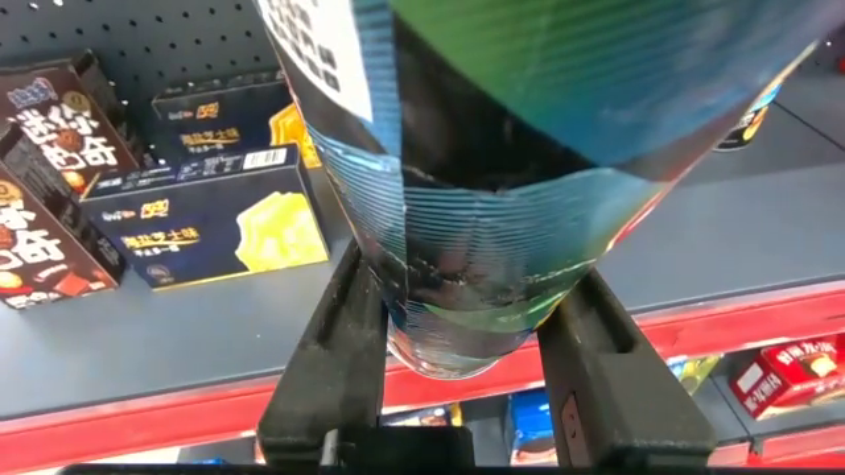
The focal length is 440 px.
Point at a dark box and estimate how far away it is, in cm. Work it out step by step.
Position in the image: (206, 219)
Edge pixels: (108, 235), (312, 201)
Size in the image = √((312 - 108)² + (235 - 201)²) = 207 px
Actual size ≈ 15.5 cm
Distance = focal length · actual size / size in the image = 440 · 15.5 / 207 = 32.9 cm
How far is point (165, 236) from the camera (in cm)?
33.5
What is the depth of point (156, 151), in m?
0.47
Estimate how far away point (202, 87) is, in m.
0.41
